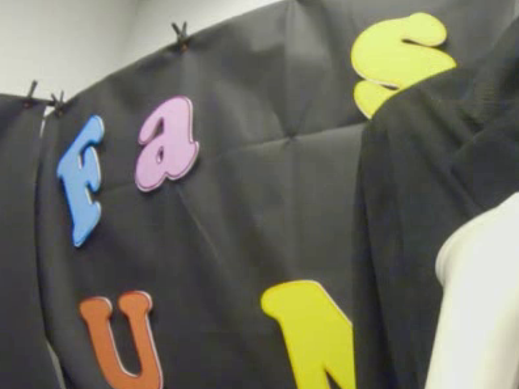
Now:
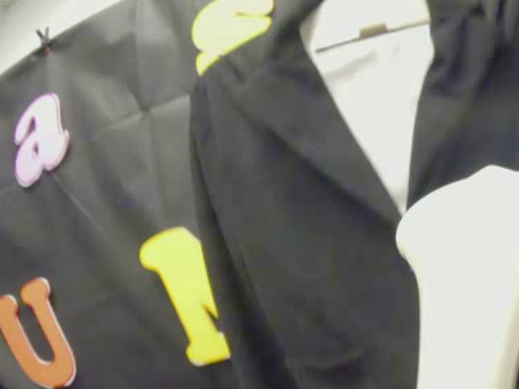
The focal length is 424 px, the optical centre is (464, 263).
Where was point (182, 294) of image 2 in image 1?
[303, 350]
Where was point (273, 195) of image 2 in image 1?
hidden
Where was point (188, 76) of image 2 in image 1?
[342, 106]
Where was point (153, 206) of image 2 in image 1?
[286, 248]
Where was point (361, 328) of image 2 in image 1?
out of view
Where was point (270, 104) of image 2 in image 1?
[495, 178]
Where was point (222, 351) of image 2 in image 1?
out of view
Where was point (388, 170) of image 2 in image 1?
out of view
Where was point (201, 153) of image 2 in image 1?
[371, 224]
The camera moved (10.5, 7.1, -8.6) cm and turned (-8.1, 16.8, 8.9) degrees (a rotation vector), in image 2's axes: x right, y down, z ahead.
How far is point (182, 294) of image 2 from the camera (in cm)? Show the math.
Same point in image 1: (303, 350)
Lens distortion: too large to triangulate
Depth by eye ≈ 68.6 cm
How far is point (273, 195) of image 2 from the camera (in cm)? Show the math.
Same point in image 1: hidden, so can't triangulate
Depth by eye ≈ 33.3 cm
